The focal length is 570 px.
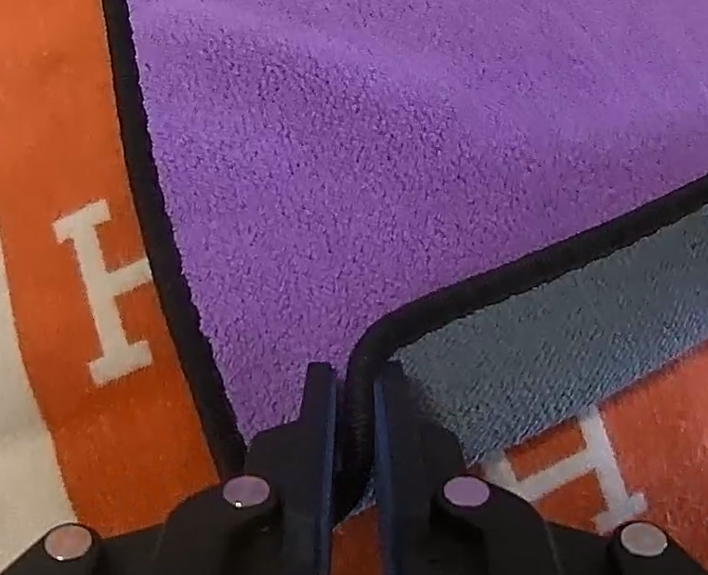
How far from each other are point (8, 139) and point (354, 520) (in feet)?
0.461

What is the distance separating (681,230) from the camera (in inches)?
5.75

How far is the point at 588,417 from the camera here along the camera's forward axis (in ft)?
0.459

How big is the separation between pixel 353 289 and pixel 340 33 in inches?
2.84

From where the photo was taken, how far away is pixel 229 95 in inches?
5.64

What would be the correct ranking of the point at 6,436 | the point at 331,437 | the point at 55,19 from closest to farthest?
the point at 331,437 < the point at 6,436 < the point at 55,19

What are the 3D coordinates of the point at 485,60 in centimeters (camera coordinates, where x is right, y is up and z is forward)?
(3.8, 6.4, 15.1)

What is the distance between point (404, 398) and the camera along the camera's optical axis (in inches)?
4.33

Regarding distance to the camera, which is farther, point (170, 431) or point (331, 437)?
point (170, 431)

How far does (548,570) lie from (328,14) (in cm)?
14.7

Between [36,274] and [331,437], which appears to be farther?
[36,274]

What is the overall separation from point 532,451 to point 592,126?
92 mm

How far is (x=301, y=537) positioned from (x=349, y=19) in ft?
0.442

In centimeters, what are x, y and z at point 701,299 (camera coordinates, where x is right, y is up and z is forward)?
(10.2, -0.6, 14.5)

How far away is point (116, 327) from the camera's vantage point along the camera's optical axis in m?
0.134

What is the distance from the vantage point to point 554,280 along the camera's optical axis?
0.140m

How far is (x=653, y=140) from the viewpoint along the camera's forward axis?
15.1 cm

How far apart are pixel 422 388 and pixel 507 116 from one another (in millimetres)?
76

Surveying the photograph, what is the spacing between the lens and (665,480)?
0.454 feet

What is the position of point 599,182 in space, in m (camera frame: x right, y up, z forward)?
(0.069, 0.028, 0.147)

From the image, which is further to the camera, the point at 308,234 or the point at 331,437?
the point at 308,234

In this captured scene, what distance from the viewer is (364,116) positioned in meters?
0.144

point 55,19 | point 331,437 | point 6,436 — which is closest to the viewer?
point 331,437
